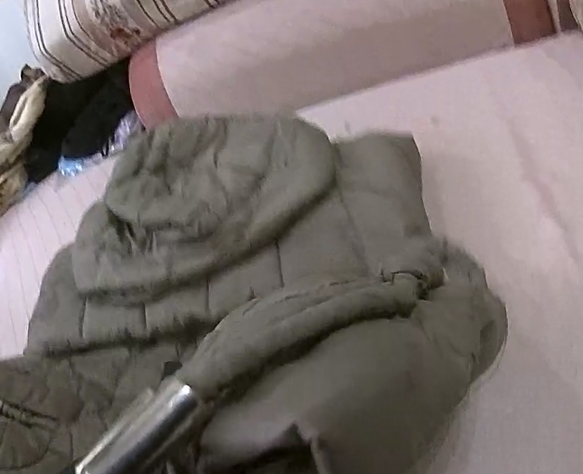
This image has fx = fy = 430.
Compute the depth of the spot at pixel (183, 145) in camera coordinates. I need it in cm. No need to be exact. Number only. 46
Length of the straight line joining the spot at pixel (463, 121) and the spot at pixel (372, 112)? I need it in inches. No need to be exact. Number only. 6
